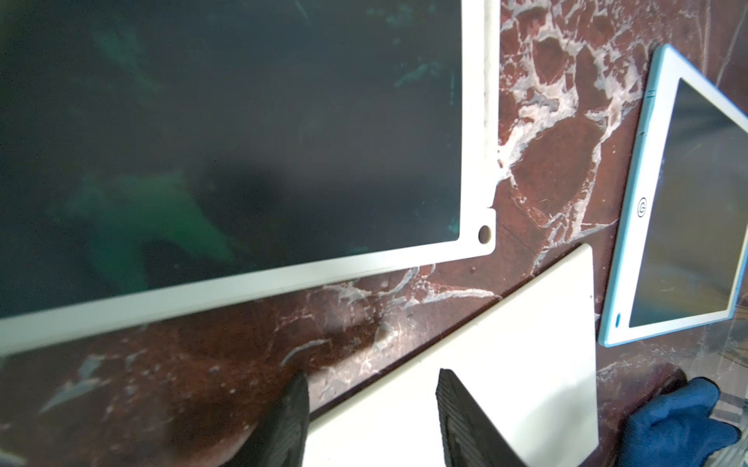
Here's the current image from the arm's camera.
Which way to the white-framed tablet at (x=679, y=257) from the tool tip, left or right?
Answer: right
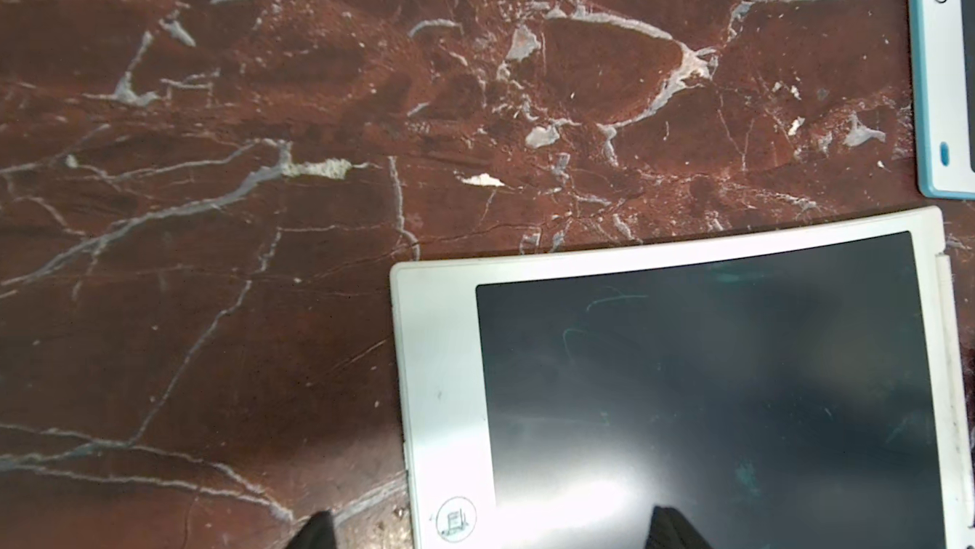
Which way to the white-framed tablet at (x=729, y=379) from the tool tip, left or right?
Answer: right
